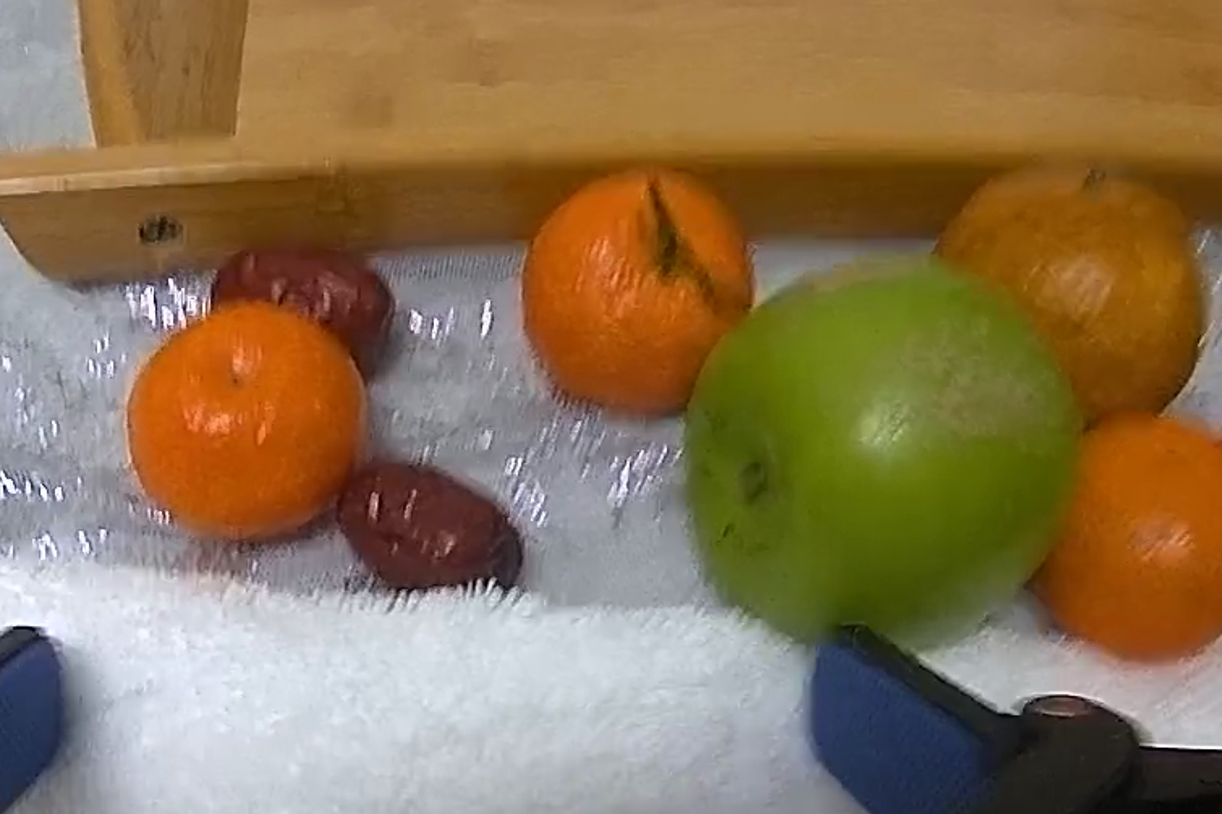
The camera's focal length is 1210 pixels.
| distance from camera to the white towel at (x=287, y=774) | 14.4 cm. |
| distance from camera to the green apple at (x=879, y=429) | 15.0 cm. |
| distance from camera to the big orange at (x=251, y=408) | 17.3 cm. |
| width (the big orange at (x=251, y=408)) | 3.6 cm. |
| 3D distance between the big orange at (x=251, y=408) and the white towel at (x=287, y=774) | 5.4 cm. |
